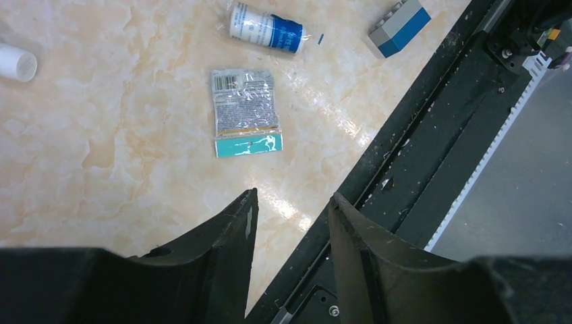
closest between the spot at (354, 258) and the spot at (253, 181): The spot at (354, 258).
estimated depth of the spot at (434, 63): 41.4cm.
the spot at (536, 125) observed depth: 45.1cm.
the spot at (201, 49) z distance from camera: 32.8cm.
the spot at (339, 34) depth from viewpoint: 36.9cm.
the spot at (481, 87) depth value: 42.3cm.
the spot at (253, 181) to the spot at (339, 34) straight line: 21.6cm.
